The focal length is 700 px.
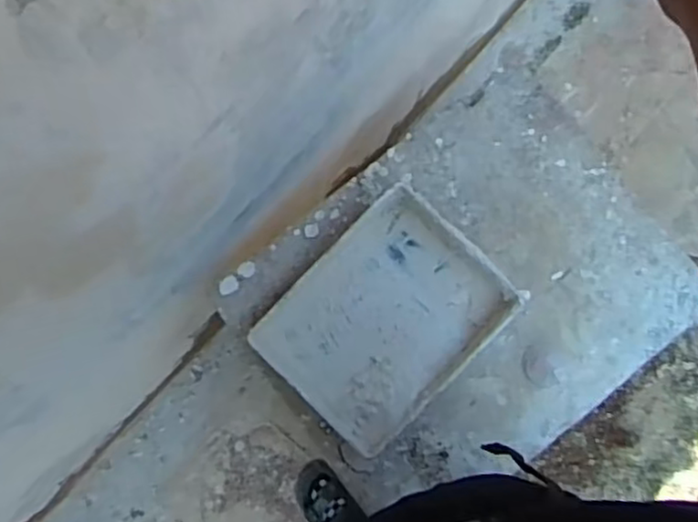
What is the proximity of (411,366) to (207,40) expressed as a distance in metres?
0.63

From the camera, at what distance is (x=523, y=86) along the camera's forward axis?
4.007 ft

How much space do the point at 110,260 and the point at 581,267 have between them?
0.77 metres

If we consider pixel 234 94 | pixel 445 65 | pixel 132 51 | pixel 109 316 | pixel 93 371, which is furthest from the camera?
pixel 445 65

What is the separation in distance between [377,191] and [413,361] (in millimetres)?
294

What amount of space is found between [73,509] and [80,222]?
113.2 cm

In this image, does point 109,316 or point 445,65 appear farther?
point 445,65

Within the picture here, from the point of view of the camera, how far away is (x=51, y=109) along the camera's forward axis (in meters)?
0.59

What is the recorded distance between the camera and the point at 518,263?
1.20m

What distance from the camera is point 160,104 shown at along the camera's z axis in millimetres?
728

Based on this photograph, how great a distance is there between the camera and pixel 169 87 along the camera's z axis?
718 mm

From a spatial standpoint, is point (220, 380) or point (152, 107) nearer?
point (152, 107)

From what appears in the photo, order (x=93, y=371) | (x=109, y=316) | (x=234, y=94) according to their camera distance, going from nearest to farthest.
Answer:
(x=234, y=94) < (x=109, y=316) < (x=93, y=371)

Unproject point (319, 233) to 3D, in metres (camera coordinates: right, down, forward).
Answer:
(-0.050, -0.047, 1.179)

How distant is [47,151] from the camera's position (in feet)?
2.09

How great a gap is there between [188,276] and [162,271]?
5.14 inches

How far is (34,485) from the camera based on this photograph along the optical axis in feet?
4.60

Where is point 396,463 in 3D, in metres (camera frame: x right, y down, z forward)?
(0.080, 0.336, 1.155)

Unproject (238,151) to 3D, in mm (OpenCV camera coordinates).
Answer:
(-153, -151, 965)

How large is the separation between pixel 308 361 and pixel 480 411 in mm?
296

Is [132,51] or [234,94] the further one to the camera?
[234,94]

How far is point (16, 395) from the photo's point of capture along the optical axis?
3.161 feet

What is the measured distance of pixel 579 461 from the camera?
6.080 ft
